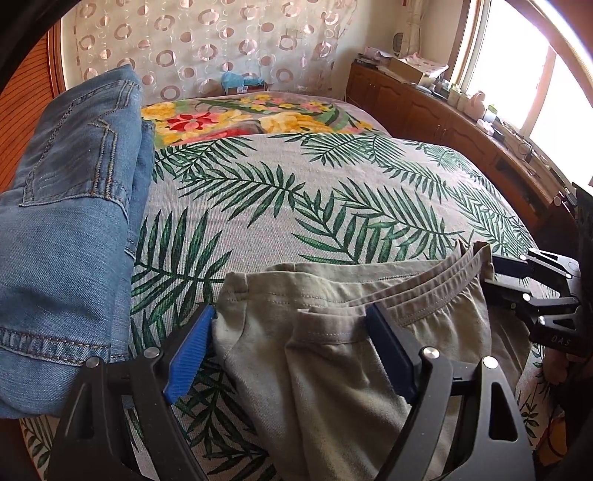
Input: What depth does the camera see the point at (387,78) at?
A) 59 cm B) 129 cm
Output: B
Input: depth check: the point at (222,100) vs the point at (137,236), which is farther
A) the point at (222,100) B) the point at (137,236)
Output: A
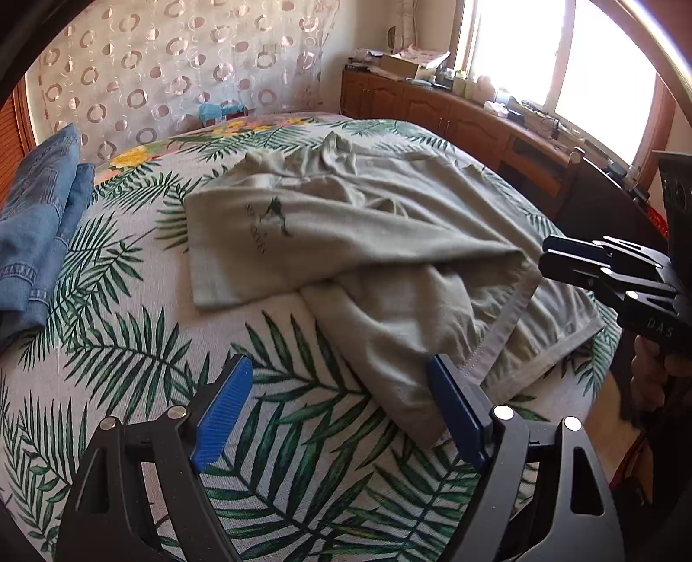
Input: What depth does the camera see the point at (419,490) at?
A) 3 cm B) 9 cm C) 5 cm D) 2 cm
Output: B
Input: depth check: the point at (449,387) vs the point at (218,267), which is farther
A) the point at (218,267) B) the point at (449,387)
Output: A
